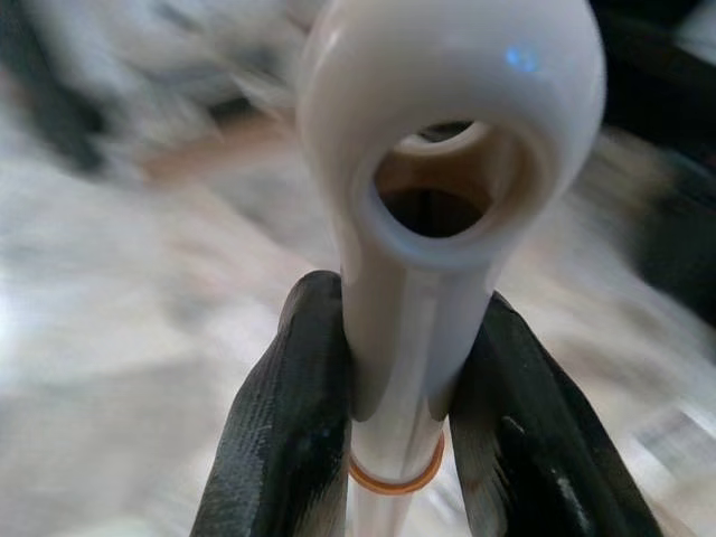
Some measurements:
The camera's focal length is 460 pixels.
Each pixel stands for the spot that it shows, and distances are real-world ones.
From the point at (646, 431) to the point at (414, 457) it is 99.3cm.
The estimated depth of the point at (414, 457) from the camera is 9.8cm.
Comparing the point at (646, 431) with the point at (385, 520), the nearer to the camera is the point at (385, 520).
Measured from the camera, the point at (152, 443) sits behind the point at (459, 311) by 82.8cm.
